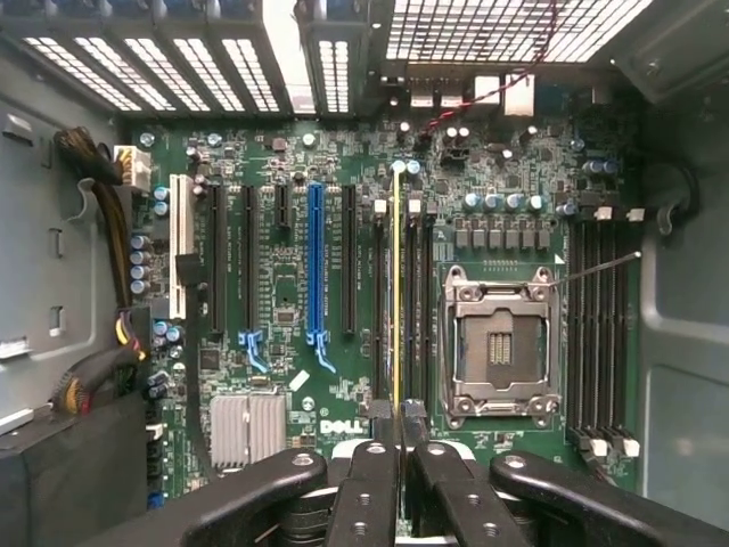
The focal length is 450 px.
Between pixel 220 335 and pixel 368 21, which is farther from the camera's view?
pixel 220 335

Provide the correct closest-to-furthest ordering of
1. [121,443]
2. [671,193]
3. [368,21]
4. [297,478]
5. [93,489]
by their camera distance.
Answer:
[297,478] → [368,21] → [93,489] → [121,443] → [671,193]

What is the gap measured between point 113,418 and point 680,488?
0.313 m

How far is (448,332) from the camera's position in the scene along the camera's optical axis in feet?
0.925

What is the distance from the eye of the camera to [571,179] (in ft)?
0.936

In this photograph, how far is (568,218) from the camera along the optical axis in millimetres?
284

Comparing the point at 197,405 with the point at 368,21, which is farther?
the point at 197,405

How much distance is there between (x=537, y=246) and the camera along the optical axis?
282 millimetres

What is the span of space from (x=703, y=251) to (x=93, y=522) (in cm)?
33.9

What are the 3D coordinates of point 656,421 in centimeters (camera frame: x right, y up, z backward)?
(18.1, -8.8, -27.4)

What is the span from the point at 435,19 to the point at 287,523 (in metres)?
0.211

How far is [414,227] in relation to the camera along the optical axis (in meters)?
0.277

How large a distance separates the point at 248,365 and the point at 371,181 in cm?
13.9

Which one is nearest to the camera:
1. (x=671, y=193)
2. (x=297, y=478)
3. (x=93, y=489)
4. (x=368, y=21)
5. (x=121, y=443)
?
(x=297, y=478)

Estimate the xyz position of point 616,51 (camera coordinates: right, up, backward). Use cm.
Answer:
(13.2, 11.8, -23.0)

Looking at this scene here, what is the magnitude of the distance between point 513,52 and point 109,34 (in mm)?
193

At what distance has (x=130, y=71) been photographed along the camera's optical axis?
0.697 feet

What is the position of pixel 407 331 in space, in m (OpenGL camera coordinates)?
(0.028, -0.032, -0.281)

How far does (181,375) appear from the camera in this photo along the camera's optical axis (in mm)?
280

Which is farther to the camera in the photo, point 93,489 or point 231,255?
point 231,255

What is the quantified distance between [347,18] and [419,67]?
0.088 meters

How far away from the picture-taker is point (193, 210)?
27.6 cm

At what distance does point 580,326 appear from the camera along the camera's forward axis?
0.932ft
